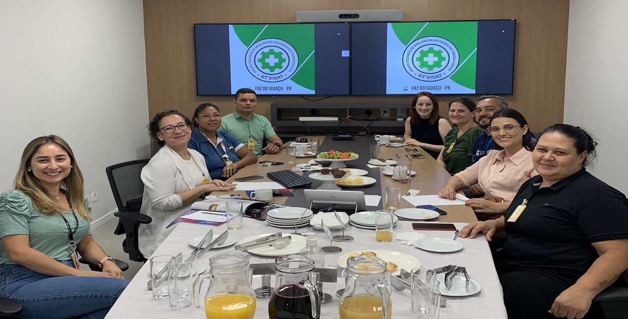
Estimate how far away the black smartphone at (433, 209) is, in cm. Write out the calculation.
Edge pixels: (418, 205), (446, 214)
True size parallel to the image plane ≈ 14.7 cm
Size in the image = √((446 − 418)² + (214 − 205)²) = 29 px
Focal length ≈ 490 px
Depth = focal length × true size / size in the image = 490 × 14.7 / 29 = 248.4 cm
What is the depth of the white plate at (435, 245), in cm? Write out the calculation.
Edge pixels: (413, 243), (463, 246)
True size parallel to the image plane ≈ 18.8 cm
Size in the image = √((463 − 413)² + (246 − 243)²) = 50 px
Depth = focal length × true size / size in the image = 490 × 18.8 / 50 = 184.2 cm
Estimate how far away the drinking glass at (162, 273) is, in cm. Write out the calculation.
Edge pixels: (162, 255), (162, 298)
True size parallel to the image plane ≈ 12.8 cm
Size in the image = 298 − 255 = 43 px
Depth = focal length × true size / size in the image = 490 × 12.8 / 43 = 145.9 cm
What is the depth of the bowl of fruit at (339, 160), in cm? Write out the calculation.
Edge pixels: (317, 154), (357, 158)
True size parallel to the image plane ≈ 32.1 cm
Size in the image = √((357 − 317)² + (158 − 154)²) = 40 px
Depth = focal length × true size / size in the image = 490 × 32.1 / 40 = 393.2 cm
